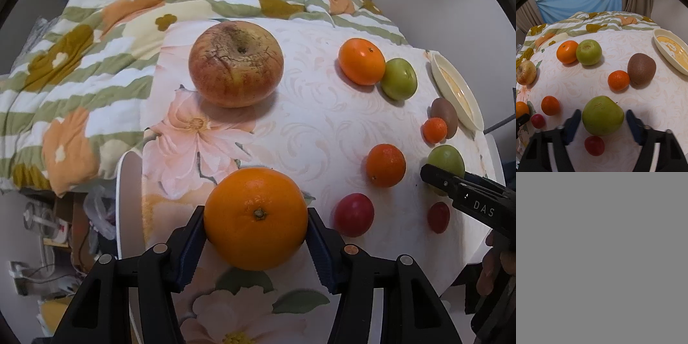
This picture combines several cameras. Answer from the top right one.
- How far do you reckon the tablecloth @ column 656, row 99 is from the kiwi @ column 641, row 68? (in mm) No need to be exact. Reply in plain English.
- Looks like 66 mm.
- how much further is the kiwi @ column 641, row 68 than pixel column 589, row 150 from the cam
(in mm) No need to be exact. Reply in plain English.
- Around 26 mm deeper.
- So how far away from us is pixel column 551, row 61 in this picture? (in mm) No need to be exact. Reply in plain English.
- That's 196 mm.
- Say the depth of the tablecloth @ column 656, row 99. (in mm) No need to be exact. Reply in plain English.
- About 127 mm.
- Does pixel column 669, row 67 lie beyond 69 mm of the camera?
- yes
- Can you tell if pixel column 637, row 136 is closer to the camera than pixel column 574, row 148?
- yes
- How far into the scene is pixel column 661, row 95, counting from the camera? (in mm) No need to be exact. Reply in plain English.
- I'd estimate 128 mm.
